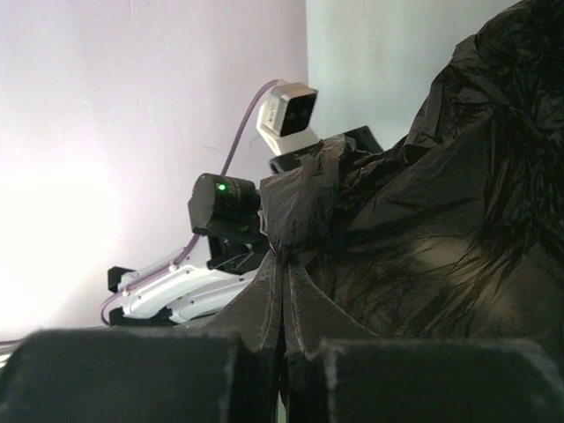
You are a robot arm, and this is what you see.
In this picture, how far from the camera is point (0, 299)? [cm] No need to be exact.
83
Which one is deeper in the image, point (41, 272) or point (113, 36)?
point (41, 272)
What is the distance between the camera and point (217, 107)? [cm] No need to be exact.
82
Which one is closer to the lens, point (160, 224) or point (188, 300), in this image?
point (188, 300)
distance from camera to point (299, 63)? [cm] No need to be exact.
83
